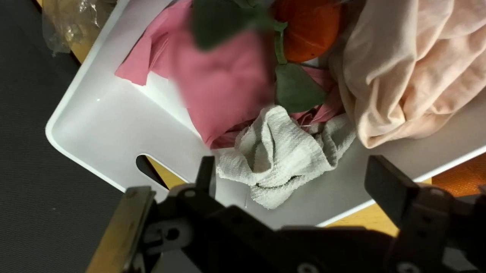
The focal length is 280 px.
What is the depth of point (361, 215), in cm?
52.7
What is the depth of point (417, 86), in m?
0.229
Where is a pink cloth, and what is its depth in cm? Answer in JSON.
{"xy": [223, 76], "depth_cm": 36.8}
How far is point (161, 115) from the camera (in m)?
0.416
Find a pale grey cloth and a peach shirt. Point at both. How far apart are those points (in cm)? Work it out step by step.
Pale grey cloth: at (284, 151), depth ≈ 31.6 cm
Peach shirt: at (418, 76), depth ≈ 22.6 cm
Gap across the image ≈ 11.6 cm
Depth gap = 31.6 - 22.6 = 9.0 cm
Straight-line distance = √(gap across the image² + depth gap²) = √(11.6² + 9.0²) = 14.7 cm
